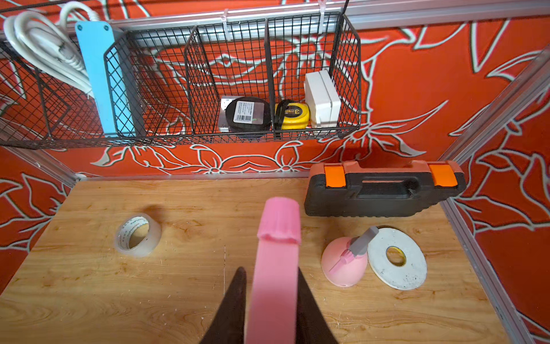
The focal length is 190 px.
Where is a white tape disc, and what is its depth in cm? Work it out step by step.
Location: (405, 277)
Edges: (383, 281), (412, 239)
Apparent size = sqrt((412 - 383)^2 + (281 - 239)^2) = 51 px
Real size: about 12.1 cm
Depth = focal length * real size / apparent size = 190 * 12.1 / 51 = 45.1 cm
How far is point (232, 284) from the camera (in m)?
0.083
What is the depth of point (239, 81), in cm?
39.3
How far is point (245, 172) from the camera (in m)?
0.630
